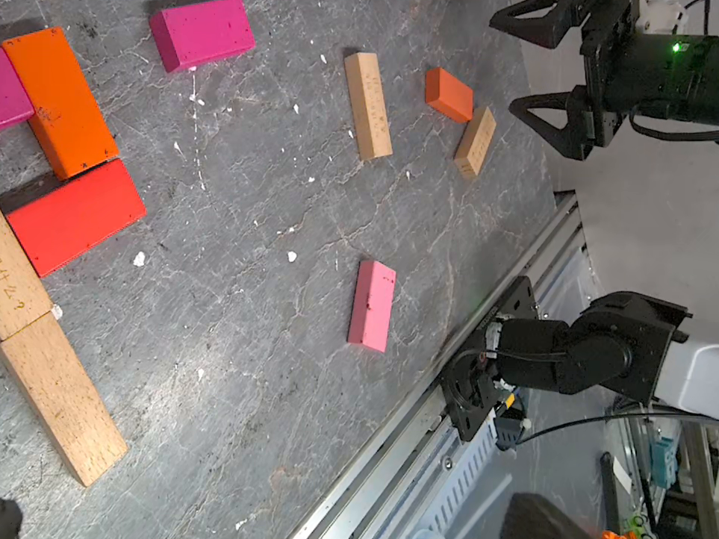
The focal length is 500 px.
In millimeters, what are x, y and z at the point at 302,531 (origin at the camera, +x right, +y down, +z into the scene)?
(-41, 163, 339)

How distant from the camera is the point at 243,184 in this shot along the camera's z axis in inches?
12.01

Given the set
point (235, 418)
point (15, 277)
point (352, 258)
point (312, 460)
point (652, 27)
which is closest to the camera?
point (15, 277)

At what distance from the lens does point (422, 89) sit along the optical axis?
0.478m

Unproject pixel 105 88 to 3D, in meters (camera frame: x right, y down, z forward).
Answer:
(-0.131, -0.088, 0.236)

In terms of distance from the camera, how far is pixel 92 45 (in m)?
0.231

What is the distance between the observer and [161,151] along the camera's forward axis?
10.24 inches

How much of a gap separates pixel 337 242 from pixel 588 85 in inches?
9.26

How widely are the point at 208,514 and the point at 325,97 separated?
275mm

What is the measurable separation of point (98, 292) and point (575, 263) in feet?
2.182

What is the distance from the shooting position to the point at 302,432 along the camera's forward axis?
34.1 centimetres

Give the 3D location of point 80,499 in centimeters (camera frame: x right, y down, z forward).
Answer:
(-13.4, 10.4, 22.3)

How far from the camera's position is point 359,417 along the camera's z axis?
39.0cm

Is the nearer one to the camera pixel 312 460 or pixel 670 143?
pixel 312 460

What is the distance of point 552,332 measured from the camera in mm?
505

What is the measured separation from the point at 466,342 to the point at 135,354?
34.1cm

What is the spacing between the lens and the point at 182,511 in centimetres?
26.7

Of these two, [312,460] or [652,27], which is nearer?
[312,460]

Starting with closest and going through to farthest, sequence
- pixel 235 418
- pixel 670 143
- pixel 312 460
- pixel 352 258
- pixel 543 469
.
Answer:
pixel 235 418 < pixel 312 460 < pixel 352 258 < pixel 543 469 < pixel 670 143

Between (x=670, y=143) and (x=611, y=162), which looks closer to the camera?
(x=670, y=143)

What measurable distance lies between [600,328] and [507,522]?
394 millimetres

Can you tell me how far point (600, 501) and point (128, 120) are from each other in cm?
78.5

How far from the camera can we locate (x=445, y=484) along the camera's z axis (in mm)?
475
